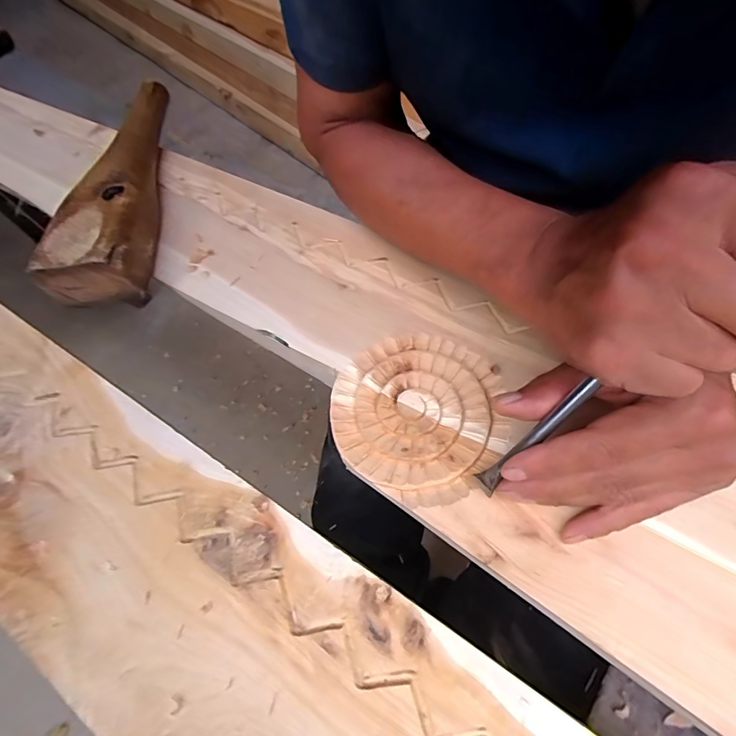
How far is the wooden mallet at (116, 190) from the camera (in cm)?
37.0
